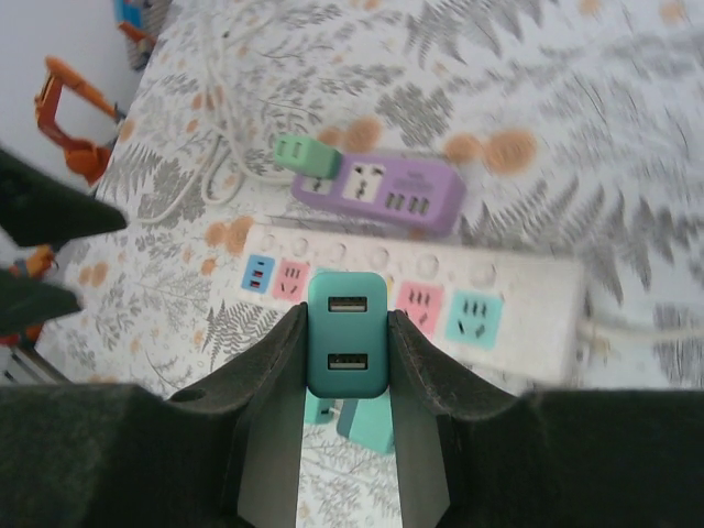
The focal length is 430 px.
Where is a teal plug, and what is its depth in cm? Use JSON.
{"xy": [301, 154], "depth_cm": 35.3}
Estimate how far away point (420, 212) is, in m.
0.333
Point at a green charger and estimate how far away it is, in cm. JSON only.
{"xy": [348, 356], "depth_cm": 13.5}
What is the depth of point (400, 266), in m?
0.330
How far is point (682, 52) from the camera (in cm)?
29.3
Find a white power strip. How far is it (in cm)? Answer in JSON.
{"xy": [502, 310], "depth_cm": 28.2}
